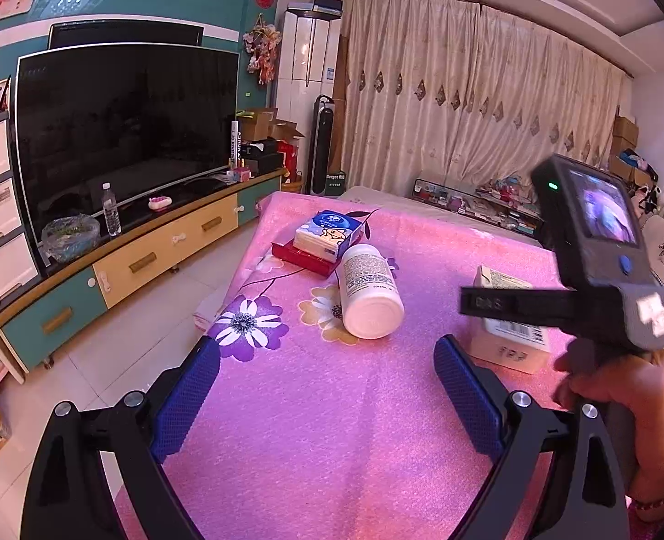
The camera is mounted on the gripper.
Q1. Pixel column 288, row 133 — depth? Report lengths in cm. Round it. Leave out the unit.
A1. 203

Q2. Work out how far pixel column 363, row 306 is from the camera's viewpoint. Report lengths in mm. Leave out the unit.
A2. 203

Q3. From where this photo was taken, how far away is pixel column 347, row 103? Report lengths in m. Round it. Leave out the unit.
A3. 2.44

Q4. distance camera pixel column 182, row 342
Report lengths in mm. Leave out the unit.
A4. 1023

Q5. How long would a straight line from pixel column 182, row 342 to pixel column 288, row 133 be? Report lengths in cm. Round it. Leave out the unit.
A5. 173

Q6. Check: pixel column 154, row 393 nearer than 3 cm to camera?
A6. No.

